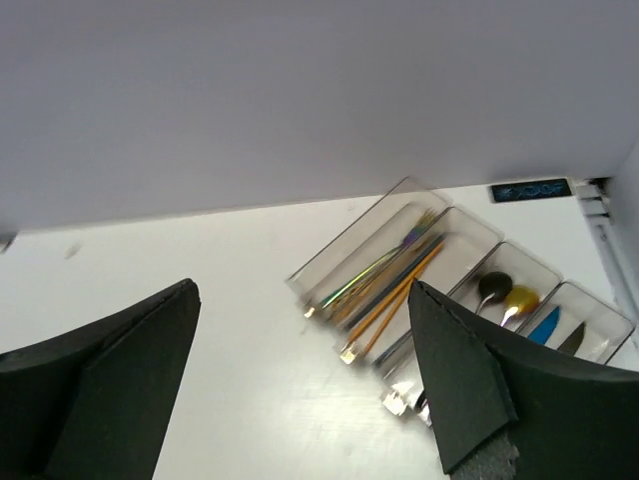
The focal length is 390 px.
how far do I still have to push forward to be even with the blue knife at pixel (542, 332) ~0.132m
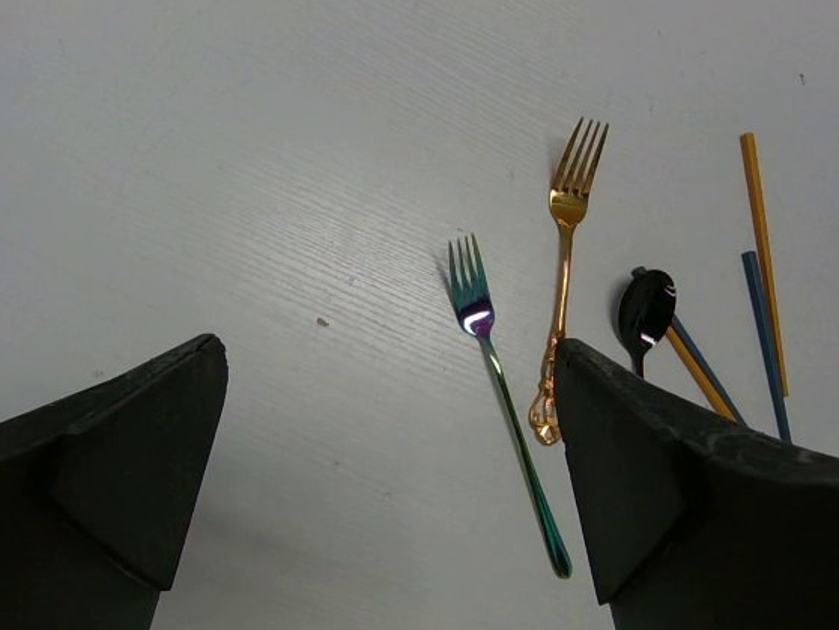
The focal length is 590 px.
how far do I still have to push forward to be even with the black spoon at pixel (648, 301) ~0.142m
